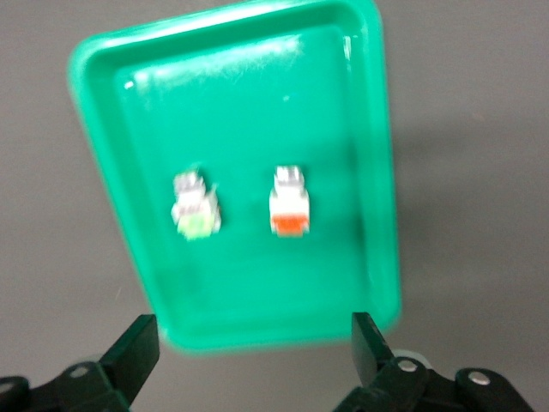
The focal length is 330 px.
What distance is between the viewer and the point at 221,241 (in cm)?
36.2

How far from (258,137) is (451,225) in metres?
0.217

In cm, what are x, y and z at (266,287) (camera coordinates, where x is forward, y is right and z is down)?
(38.0, -1.2, 8.8)

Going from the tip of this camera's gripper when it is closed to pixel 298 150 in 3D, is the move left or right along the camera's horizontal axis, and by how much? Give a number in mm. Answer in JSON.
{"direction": "right", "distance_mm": 31}

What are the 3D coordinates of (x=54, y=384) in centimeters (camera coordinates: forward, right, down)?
(10.1, -6.8, 5.4)

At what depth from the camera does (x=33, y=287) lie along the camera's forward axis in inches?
15.71

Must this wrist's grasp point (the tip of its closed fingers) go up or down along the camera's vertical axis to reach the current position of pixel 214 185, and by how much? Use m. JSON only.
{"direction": "up", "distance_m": 0.087}

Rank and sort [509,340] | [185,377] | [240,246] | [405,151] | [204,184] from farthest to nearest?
[185,377] > [509,340] > [240,246] > [204,184] > [405,151]

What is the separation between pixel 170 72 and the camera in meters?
0.304

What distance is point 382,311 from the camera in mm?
352

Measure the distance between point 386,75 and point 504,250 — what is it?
0.223m

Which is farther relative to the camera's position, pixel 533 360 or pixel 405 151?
pixel 533 360

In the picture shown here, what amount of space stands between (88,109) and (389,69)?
0.890 feet

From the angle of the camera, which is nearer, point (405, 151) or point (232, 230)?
point (405, 151)

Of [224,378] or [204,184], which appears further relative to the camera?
[224,378]

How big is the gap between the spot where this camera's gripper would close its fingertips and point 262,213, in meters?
0.193

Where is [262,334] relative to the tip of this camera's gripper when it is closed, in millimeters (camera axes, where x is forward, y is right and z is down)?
(210, -6, 78)

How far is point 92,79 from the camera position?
0.290m

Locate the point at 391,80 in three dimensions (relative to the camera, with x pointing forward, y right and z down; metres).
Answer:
(0.297, 0.103, -0.116)

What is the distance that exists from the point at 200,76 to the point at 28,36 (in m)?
0.160

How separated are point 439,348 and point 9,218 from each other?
52.1cm

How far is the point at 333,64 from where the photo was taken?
0.294 meters

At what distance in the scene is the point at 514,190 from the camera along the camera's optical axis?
0.326 metres

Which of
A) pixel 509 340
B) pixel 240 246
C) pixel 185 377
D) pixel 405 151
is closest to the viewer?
pixel 405 151

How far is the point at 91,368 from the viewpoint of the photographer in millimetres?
107

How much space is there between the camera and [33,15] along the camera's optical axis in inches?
11.58

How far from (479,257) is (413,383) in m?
0.311
